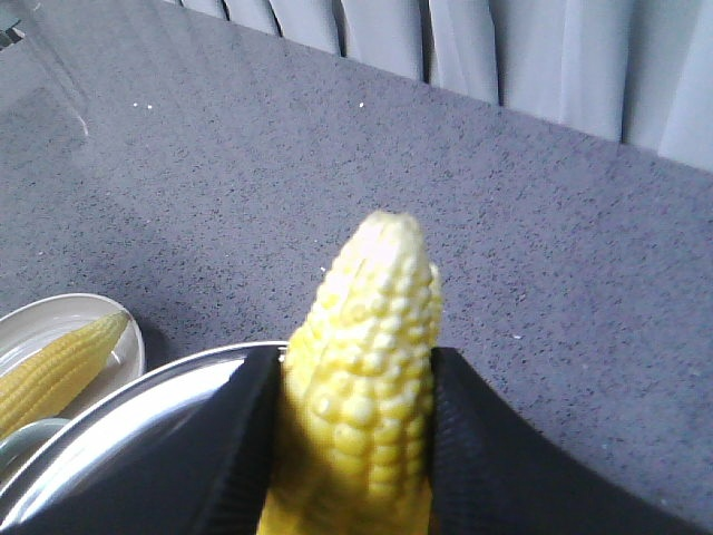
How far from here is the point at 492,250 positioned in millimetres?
416

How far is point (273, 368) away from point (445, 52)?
0.48 meters

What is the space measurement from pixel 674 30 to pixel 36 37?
3.104ft

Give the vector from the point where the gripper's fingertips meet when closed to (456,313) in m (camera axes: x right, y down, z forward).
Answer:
(0.070, 0.015, 0.267)

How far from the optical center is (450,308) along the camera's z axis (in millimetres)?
392

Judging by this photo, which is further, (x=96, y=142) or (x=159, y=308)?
(x=96, y=142)

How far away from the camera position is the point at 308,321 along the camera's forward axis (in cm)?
11.1

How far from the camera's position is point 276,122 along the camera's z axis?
23.44 inches

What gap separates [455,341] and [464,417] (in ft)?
0.96

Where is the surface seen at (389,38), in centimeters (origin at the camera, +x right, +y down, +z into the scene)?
(3.4, -21.7, 56.6)

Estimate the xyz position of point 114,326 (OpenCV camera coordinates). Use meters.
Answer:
(-0.179, 0.056, 0.411)

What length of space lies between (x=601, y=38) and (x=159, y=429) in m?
0.37

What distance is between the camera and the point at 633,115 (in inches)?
17.09

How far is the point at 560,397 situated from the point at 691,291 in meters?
0.11

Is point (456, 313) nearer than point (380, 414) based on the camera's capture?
No

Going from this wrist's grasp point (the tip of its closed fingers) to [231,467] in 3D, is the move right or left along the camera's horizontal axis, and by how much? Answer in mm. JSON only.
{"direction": "left", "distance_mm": 17}

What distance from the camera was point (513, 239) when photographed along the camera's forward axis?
1.369ft

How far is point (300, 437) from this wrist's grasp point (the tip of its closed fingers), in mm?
20

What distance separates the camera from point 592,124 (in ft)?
1.49

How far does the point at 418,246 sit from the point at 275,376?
3.7cm

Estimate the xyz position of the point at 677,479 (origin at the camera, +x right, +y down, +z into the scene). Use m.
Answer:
(0.168, 0.120, 0.291)

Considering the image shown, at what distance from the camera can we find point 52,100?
761 mm

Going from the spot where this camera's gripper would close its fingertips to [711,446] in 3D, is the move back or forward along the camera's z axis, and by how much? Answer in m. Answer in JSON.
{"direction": "forward", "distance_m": 0.177}

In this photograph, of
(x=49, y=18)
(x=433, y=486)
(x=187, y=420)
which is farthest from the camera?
(x=49, y=18)

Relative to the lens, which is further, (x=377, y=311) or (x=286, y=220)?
(x=286, y=220)

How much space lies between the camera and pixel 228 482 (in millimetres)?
72

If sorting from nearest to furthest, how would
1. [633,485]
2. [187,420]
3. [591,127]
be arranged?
[187,420] → [633,485] → [591,127]
